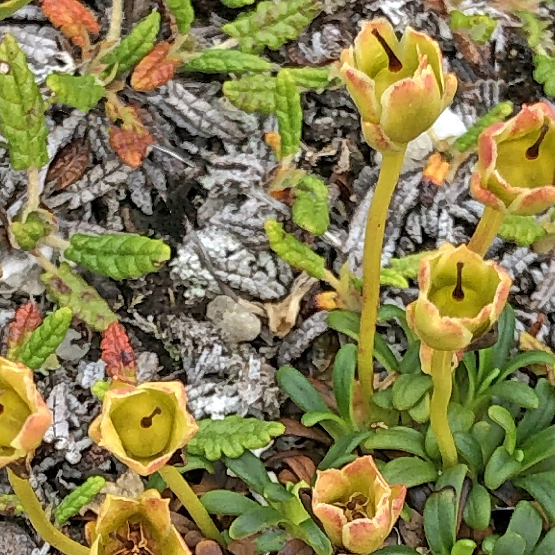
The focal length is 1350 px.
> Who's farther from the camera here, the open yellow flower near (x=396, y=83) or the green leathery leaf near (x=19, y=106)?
The green leathery leaf.
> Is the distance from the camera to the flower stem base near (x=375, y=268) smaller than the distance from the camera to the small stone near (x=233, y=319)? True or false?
True.
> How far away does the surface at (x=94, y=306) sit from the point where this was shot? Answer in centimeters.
Around 14.3 cm.
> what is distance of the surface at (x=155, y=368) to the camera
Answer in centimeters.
Around 14.5 cm.
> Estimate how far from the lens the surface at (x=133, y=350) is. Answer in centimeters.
Around 14.5 cm.
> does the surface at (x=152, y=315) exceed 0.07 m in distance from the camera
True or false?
True.
